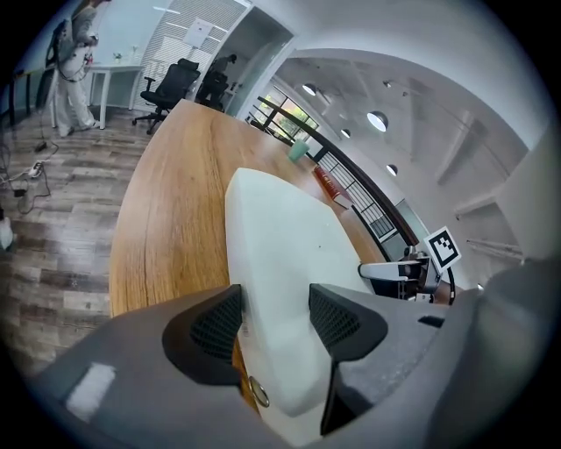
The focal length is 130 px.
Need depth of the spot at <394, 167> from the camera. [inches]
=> 149.6
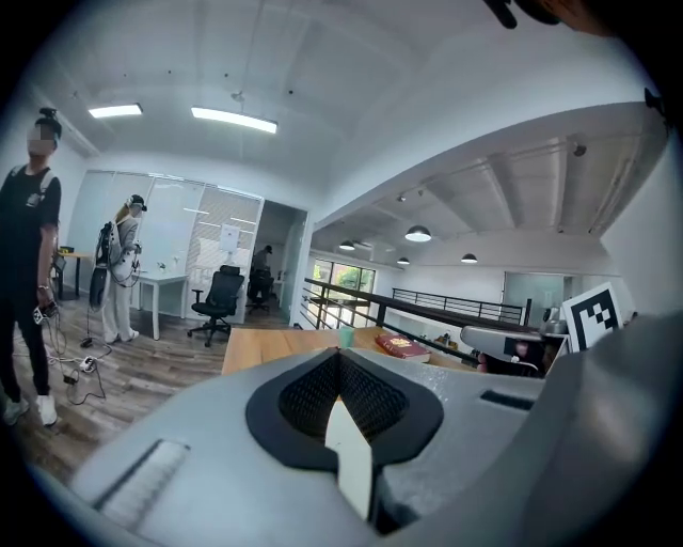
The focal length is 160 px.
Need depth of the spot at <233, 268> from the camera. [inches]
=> 92.2
